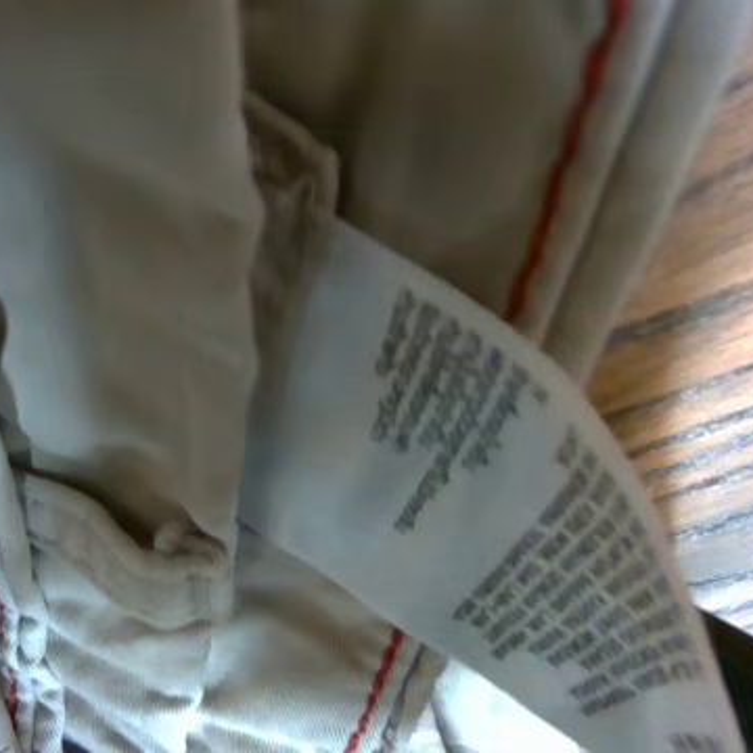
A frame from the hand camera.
- What's the z-distance of the small white label located at (x=444, y=484) from the camera? A rough figure will do.
- Around 7 centimetres
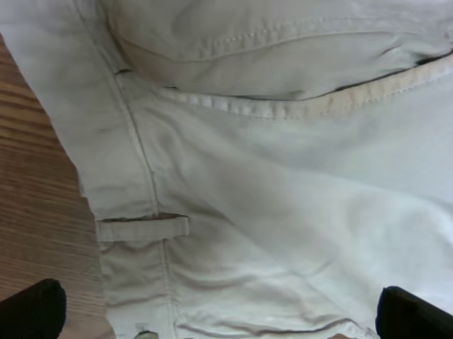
- What's the z-distance of the cloth located at (x=350, y=191) from the camera? A rough figure will do.
- Around 23 centimetres
